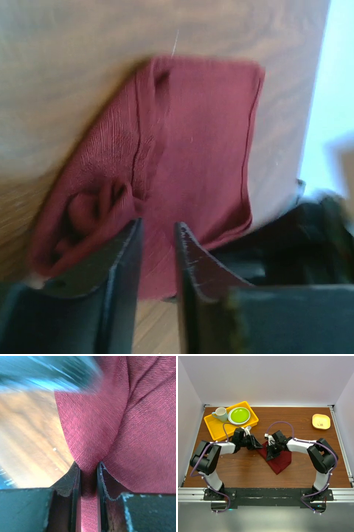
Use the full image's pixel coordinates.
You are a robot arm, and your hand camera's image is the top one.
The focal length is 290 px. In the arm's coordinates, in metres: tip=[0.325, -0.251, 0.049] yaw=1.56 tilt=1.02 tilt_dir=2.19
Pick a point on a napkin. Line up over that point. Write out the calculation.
Napkin: at (205, 147)
Spot straight below the gripper: (125, 214)
Offset right in the picture: about 0.114 m
Offset up in the picture: about 0.018 m
Picture right, in the arm's axes = (cos(yaw), sin(yaw)) = (cos(1.56), sin(1.56)) = (0.011, 1.000)
Picture up, in the arm's axes = (-sin(yaw), cos(yaw)) = (-1.000, 0.011)
Move = offset right * picture right + offset up * picture up = 0.114 * (0.011, 1.000) + 0.018 * (-1.000, 0.011) = (-0.017, 0.114) m
Goal = tip + move = (0.325, -0.251) + (-0.017, 0.114) = (0.308, -0.137) m
Length of the move = sqrt((-0.017)^2 + 0.114^2) = 0.115 m
Lined up before moving (within 0.02 m)? 0.115 >= 0.02, so no
